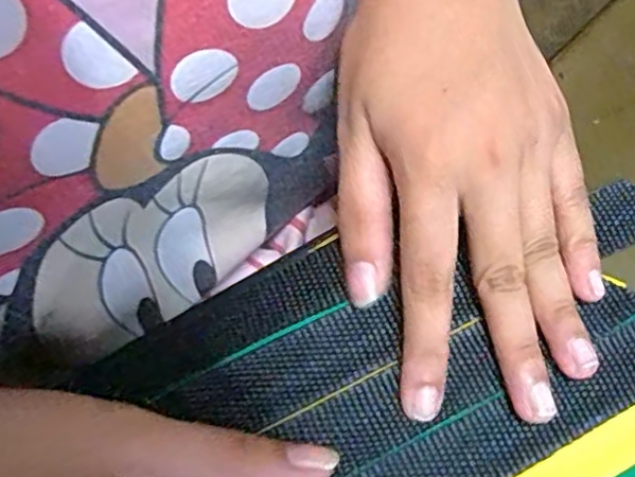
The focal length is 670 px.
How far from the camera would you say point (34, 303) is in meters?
0.281

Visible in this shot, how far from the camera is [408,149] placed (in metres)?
0.216

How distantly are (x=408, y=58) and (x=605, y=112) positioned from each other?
9.5cm

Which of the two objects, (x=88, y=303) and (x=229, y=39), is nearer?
(x=229, y=39)

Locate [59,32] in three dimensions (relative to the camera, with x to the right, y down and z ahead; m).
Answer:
(-0.066, -0.056, 0.208)

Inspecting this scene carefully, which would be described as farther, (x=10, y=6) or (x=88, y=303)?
(x=88, y=303)

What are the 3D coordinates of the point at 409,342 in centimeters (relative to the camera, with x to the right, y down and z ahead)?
(3.2, 3.4, 21.6)

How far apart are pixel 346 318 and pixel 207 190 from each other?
85mm

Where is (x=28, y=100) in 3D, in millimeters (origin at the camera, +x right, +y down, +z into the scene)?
(-76, -38, 216)

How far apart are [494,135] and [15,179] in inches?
5.73

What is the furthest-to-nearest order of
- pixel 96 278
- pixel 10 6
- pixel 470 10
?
1. pixel 96 278
2. pixel 470 10
3. pixel 10 6

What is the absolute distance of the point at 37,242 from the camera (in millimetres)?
259

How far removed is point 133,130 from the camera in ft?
0.798

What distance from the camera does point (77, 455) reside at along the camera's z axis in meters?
0.181

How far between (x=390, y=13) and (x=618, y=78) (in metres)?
0.107

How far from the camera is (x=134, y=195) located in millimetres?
272

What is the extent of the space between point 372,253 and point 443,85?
60 millimetres

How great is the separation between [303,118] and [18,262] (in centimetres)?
11.6

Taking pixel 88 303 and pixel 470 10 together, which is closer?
pixel 470 10

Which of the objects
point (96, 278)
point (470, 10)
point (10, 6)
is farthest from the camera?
point (96, 278)

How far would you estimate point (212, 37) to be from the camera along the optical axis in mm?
228

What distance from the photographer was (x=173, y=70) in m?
0.231

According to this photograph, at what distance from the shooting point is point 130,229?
29.1 cm
